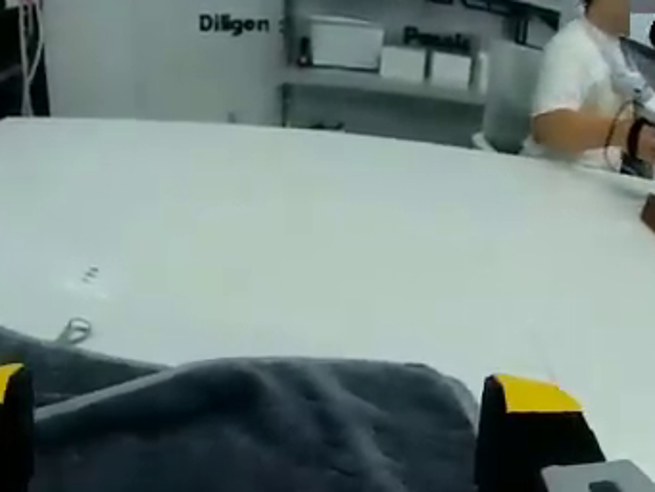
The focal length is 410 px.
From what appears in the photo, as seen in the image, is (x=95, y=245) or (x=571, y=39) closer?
(x=95, y=245)

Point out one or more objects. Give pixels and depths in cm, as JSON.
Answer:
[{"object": "white table", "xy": [375, 252], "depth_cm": 51.3}]

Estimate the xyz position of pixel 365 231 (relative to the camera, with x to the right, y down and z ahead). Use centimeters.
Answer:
(5.3, -1.9, 55.5)

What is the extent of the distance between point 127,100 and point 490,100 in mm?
2249

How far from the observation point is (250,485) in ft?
0.78

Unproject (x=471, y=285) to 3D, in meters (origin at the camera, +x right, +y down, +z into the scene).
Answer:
(0.176, 0.050, 0.471)

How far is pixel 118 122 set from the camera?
883mm

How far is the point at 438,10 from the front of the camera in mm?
2155

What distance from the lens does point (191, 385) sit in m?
0.28

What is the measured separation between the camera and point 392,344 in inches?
14.91

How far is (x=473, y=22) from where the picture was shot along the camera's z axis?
2.18 meters

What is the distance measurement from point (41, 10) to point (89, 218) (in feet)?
8.19

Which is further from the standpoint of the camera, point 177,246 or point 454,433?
point 177,246

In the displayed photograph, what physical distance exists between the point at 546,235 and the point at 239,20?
2269mm

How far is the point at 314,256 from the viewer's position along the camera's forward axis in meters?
0.49

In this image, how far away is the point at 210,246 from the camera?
47.9cm

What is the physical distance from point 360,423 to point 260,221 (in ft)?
1.07
